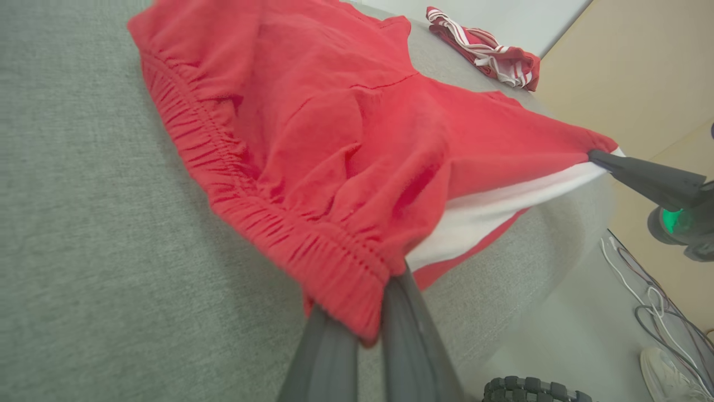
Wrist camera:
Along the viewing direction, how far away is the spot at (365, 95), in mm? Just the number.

173

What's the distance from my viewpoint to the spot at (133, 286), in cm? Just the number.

10

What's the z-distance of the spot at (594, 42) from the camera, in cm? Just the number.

96

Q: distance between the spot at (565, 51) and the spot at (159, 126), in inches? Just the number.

56

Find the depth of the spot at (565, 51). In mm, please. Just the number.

1042

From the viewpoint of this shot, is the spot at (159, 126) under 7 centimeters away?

Nope

